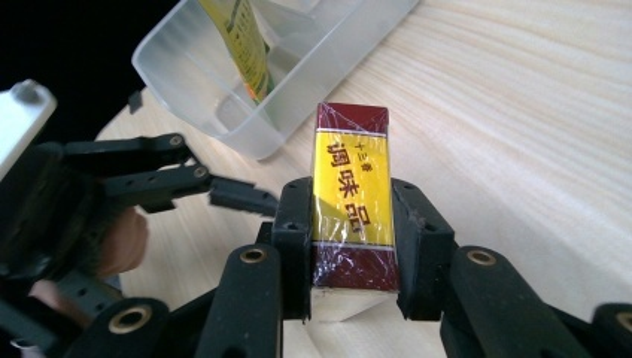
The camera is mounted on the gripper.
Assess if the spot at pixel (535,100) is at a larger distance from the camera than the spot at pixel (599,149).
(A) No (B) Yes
(B) Yes
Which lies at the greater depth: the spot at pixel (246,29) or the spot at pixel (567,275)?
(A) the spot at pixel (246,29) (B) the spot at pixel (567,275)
(A) the spot at pixel (246,29)
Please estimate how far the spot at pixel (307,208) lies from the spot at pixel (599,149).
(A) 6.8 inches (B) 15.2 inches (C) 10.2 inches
(A) 6.8 inches
